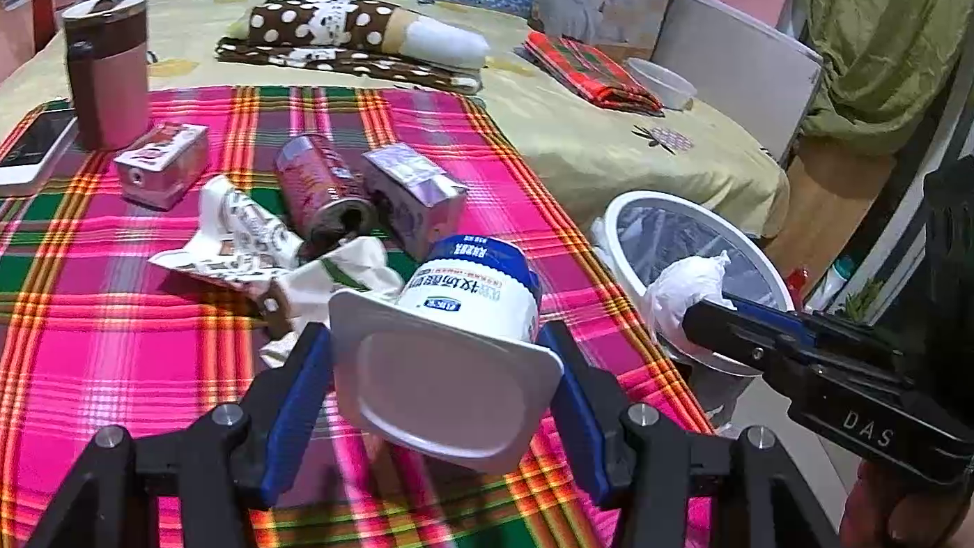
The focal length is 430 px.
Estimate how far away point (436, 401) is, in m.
0.110
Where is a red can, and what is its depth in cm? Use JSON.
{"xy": [328, 206], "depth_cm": 24.7}
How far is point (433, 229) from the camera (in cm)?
27.4
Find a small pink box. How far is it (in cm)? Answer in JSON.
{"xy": [161, 164], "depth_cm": 26.0}
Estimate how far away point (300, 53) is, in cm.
71.1
